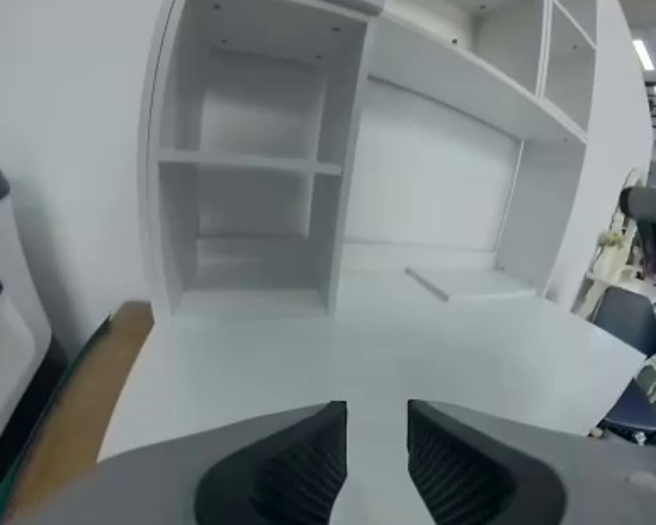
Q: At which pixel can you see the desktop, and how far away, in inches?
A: 357,338, 15.7 in
